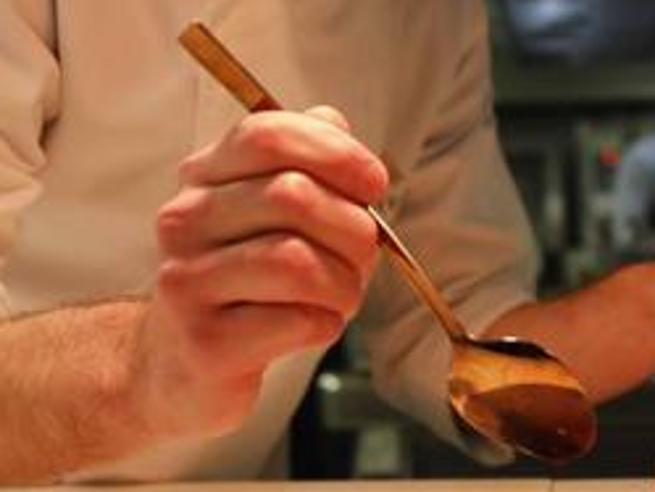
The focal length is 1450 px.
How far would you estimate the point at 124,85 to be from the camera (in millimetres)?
1344

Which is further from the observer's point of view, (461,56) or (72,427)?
(461,56)

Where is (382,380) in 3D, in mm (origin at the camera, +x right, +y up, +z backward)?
(64, -152, -1661)

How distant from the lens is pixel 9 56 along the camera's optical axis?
124 centimetres

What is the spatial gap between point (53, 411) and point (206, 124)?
1.56 feet

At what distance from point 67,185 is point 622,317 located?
0.53m

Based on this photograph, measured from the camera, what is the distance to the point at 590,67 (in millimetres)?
7889

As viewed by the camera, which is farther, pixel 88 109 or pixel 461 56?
pixel 461 56

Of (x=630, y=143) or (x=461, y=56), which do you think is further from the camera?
(x=630, y=143)

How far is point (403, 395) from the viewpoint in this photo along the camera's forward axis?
1.62 m

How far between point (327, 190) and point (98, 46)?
646 millimetres

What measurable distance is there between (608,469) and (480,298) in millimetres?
1001

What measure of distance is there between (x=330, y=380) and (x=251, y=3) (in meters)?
1.24

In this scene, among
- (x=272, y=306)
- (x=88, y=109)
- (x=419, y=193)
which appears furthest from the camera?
(x=419, y=193)

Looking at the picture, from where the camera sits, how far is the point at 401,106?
1.60m

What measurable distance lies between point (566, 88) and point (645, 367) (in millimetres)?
6848

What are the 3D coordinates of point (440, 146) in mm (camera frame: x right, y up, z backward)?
(131, 115, -1666)

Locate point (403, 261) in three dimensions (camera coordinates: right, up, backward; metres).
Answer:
(0.05, -0.01, -0.86)

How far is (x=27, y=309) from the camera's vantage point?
4.53 ft

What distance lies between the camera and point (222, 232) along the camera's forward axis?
29.6 inches

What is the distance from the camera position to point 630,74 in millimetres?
7899

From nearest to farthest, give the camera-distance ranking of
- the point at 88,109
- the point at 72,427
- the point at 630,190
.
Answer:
1. the point at 72,427
2. the point at 88,109
3. the point at 630,190

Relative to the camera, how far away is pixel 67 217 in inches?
53.8
